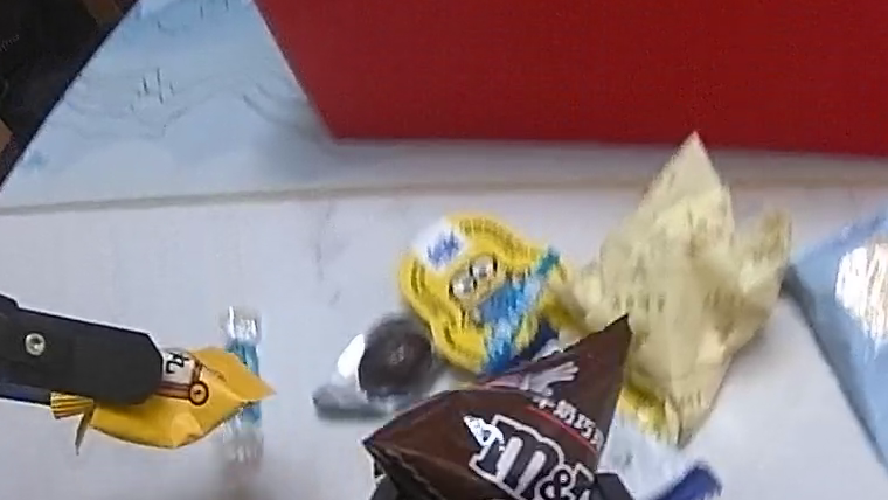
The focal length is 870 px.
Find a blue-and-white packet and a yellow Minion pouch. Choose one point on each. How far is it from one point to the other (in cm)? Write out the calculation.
Blue-and-white packet: at (677, 487), depth ≈ 23.7 cm
Yellow Minion pouch: at (472, 283), depth ≈ 31.4 cm
Gap across the image ≈ 8.4 cm
Depth gap = 31.4 - 23.7 = 7.7 cm
Distance = √(gap across the image² + depth gap²) = √(8.4² + 7.7²) = 11.4 cm
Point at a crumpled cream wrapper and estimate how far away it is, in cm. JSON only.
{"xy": [688, 289], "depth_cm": 25.5}
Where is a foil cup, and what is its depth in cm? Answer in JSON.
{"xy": [384, 365], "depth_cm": 30.5}
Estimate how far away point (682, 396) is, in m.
0.26
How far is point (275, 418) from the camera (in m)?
0.32
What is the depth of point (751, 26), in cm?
27.7
